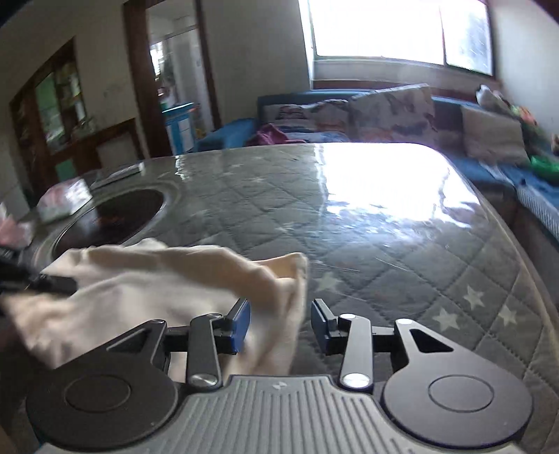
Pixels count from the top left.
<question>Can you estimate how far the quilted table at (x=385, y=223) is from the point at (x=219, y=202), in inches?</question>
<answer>About 8.8 inches.</answer>
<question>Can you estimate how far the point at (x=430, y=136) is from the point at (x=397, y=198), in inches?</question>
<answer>About 62.3 inches.</answer>
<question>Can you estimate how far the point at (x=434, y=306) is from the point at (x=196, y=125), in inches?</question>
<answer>About 164.4 inches.</answer>
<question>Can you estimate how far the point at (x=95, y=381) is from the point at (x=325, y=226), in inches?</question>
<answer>About 10.2 inches.</answer>
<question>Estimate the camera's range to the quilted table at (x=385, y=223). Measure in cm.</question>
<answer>27.2 centimeters or so.</answer>
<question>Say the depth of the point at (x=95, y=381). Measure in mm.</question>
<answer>Looks like 45 millimeters.</answer>
